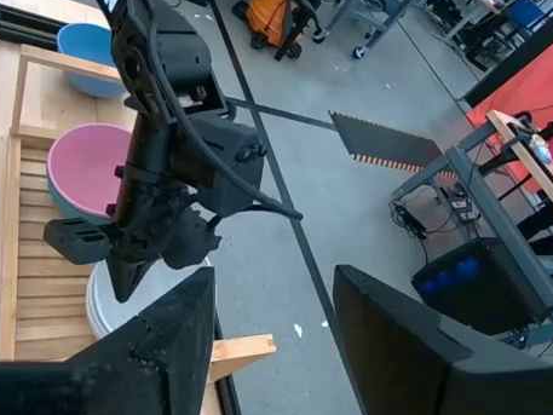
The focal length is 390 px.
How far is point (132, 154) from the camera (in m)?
0.361
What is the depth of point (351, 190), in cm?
254.1
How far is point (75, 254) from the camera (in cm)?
32.2
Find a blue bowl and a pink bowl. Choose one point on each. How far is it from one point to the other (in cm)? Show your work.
Blue bowl: pixel (84, 38), depth ≈ 71.0 cm
Pink bowl: pixel (90, 150), depth ≈ 56.3 cm
Difference in the image plane ≈ 24.1 cm
Depth difference = 71.0 − 56.3 = 14.7 cm
Distance = √(difference in the image plane² + depth difference²) = √(24.1² + 14.7²) = 28.2 cm
